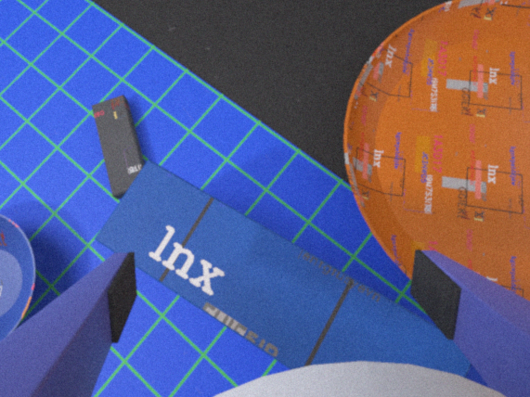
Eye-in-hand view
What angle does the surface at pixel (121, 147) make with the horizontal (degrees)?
0
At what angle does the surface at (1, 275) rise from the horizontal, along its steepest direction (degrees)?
0
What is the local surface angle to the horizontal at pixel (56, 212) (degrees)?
0
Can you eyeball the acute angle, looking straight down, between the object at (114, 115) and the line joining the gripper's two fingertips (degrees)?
73
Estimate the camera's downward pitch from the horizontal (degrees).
76
